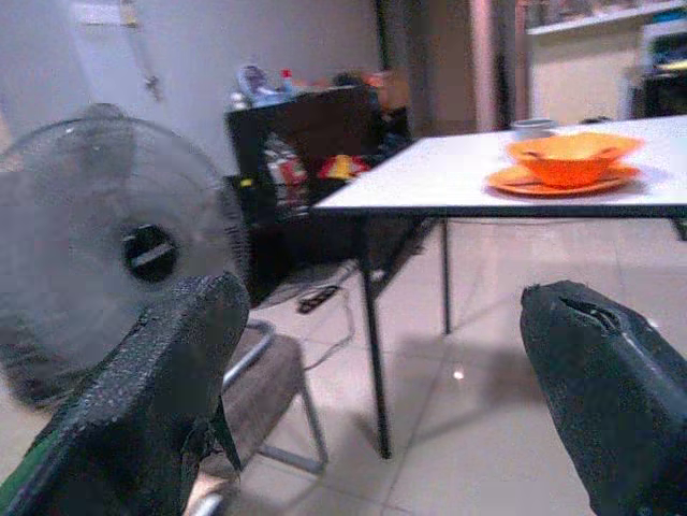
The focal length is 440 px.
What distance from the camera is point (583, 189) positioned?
632 millimetres

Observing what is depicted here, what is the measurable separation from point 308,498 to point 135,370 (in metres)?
1.072

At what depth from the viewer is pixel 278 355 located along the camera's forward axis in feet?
2.827

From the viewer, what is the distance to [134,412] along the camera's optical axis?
5.8 centimetres

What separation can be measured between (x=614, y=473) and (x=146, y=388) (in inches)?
2.83

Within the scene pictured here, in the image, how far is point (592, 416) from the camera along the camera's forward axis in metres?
0.074

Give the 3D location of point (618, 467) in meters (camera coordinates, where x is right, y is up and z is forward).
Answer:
(0.042, -0.032, 0.068)

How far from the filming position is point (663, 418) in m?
0.062

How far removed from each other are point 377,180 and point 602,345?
889 mm

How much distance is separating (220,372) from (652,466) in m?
0.072

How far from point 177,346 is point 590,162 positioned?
2.218 ft

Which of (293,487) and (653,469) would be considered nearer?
(653,469)

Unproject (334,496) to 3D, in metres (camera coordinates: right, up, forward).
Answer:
(-0.029, -0.537, 0.986)

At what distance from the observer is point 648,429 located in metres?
0.062

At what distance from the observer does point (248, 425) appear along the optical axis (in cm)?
78.0

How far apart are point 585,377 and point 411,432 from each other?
1137 mm

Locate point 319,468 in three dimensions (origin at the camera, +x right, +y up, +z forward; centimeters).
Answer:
(-6.7, -50.1, 104.3)

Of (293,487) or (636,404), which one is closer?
(636,404)

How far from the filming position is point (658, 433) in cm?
6.6

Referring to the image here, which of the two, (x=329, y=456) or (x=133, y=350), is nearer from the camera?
(x=133, y=350)

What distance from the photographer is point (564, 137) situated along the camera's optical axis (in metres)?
0.776
